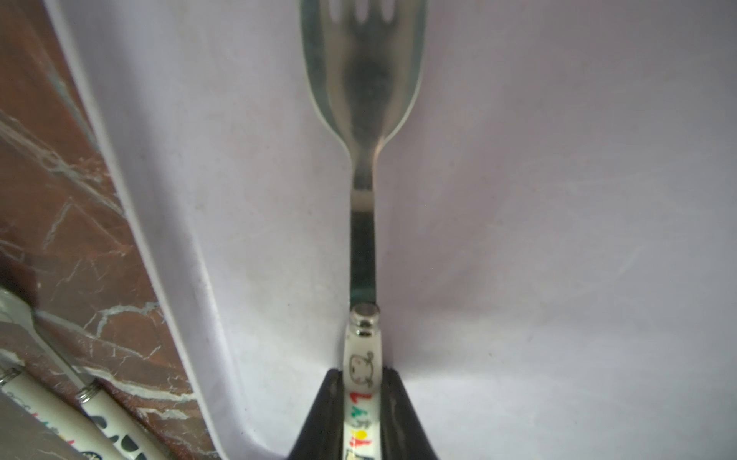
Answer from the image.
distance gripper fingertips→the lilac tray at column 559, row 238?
7.6 cm
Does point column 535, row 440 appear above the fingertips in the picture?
no
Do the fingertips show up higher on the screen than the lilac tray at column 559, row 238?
no
